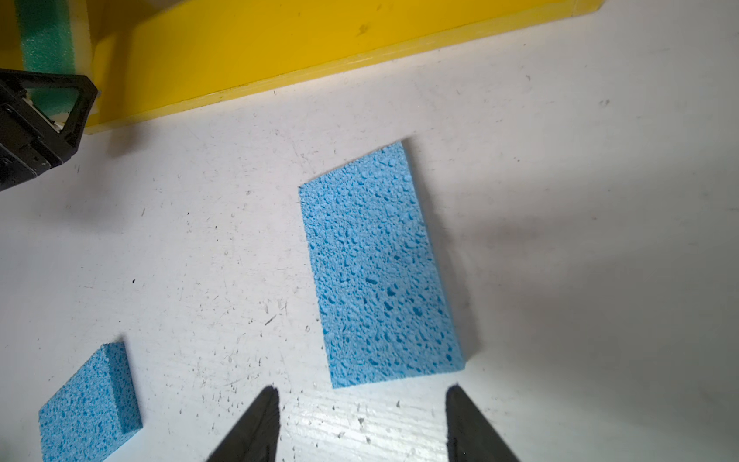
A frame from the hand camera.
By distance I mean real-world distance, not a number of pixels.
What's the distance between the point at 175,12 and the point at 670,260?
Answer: Around 0.42 m
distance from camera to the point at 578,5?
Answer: Around 0.15 m
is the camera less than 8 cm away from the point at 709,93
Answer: Nope
